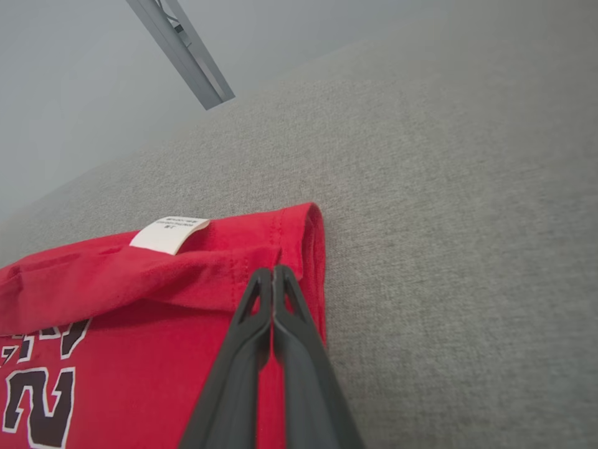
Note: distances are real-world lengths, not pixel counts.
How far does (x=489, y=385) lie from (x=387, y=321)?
3.5 cm

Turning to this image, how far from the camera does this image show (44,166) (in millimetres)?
776

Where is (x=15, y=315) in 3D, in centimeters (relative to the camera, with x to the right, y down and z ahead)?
(-18.0, 5.7, 17.1)

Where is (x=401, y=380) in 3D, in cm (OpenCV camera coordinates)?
(3.4, 5.2, 10.2)

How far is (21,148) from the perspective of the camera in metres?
0.73

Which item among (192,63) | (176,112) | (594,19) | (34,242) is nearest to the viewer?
(594,19)

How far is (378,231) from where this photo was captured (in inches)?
5.56

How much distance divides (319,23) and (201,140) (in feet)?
1.22

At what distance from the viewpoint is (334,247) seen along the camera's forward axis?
0.472ft

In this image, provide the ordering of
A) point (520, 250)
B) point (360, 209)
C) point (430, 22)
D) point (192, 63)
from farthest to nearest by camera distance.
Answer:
point (192, 63) → point (430, 22) → point (360, 209) → point (520, 250)

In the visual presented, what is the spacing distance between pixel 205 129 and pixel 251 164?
0.12 meters

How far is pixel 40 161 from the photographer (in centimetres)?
76.6

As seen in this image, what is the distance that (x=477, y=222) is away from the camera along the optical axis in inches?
5.02

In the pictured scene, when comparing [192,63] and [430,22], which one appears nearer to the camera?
[430,22]

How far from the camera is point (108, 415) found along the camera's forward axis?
0.421 feet

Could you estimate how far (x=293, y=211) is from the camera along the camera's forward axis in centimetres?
14.2

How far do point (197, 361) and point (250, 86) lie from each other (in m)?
0.60

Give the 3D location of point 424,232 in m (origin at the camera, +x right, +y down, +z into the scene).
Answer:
(0.051, 0.004, 0.133)

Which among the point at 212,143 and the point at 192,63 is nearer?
the point at 212,143

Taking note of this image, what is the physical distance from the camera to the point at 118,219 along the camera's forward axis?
251 millimetres

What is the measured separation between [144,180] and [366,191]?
0.22 m

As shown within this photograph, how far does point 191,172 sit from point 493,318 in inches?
8.85

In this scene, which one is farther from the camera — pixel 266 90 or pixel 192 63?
pixel 192 63
